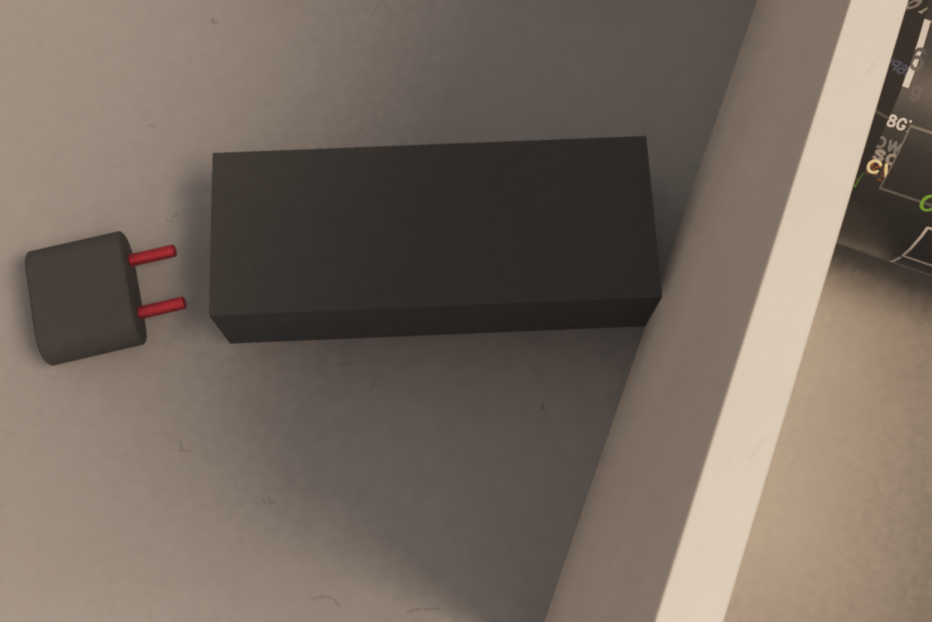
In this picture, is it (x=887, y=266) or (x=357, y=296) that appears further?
(x=887, y=266)

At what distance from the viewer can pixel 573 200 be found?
0.359 meters

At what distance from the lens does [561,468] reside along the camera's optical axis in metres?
0.367

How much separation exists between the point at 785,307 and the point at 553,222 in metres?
0.206

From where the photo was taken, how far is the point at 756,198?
0.196 meters

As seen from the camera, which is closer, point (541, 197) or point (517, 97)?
point (541, 197)

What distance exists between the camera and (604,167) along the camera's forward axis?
362mm

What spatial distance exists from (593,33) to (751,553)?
0.193 m

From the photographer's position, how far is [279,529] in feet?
1.185

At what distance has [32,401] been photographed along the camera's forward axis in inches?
14.68

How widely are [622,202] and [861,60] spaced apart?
0.638ft

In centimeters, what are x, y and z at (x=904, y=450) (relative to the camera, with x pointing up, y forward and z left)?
(-4.6, 36.6, -14.4)

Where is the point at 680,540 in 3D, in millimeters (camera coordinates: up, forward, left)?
(-30, 145, -28)

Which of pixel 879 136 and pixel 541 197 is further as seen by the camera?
pixel 541 197

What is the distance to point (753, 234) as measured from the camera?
0.183 m

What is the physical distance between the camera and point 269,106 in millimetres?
405

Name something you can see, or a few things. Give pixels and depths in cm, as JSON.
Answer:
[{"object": "block", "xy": [432, 239], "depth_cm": 35.5}]

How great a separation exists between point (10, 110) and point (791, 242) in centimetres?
33.0
